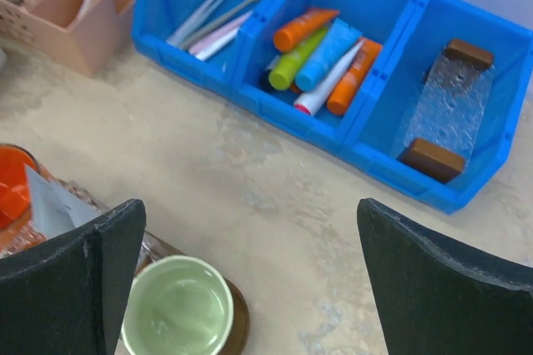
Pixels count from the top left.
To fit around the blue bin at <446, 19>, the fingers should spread 15.1 cm.
